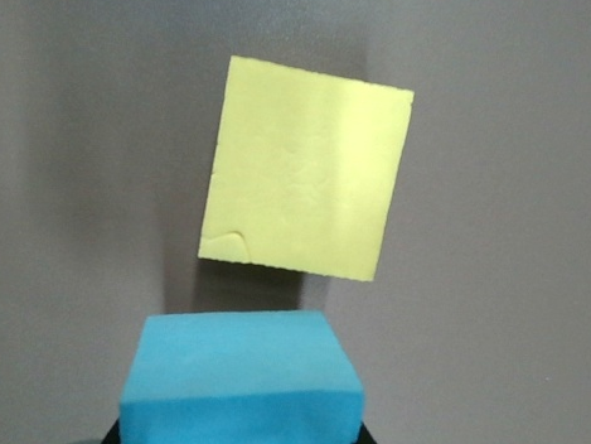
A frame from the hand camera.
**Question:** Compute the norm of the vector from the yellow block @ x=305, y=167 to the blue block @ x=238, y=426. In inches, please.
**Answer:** 3.2

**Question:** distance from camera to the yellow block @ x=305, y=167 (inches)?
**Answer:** 6.2

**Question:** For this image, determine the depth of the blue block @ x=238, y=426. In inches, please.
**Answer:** 4.4

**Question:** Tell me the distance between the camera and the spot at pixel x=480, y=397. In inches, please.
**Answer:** 9.6

